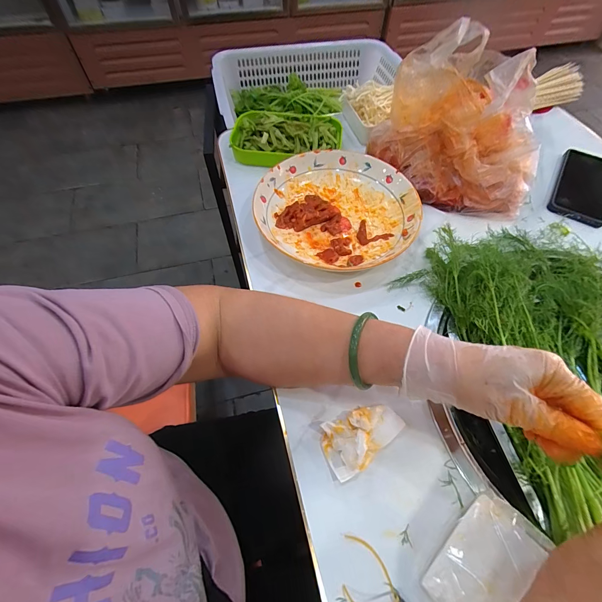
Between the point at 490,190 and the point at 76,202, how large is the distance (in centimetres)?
147.2

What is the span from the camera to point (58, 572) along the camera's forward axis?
18.2 cm

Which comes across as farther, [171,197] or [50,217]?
[171,197]

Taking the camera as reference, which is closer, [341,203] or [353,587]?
[353,587]

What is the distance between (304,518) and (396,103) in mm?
507

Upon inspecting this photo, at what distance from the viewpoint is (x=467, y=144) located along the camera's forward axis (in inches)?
17.71

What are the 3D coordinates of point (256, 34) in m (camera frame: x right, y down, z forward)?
(-0.227, -1.372, 1.643)

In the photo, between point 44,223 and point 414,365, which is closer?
point 414,365

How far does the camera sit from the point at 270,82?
838 millimetres

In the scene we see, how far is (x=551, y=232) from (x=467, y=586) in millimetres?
438

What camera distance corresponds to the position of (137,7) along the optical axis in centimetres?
125.5

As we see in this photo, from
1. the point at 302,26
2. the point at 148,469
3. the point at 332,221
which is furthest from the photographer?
the point at 302,26

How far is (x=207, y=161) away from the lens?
2.260 ft

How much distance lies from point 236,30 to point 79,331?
1.942 meters

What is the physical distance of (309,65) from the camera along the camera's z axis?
0.830 m

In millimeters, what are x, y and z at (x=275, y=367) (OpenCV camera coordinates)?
(-25, 65, 313)

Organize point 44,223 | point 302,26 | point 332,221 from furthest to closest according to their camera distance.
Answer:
point 302,26 > point 44,223 > point 332,221

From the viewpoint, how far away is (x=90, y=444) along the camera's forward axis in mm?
213

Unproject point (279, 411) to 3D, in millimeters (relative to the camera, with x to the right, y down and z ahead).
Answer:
(-23, 118, 341)

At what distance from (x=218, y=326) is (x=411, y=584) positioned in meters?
0.279

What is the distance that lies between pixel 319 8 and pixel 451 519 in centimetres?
212.4

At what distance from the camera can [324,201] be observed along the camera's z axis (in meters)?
0.476

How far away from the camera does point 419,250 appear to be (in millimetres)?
449
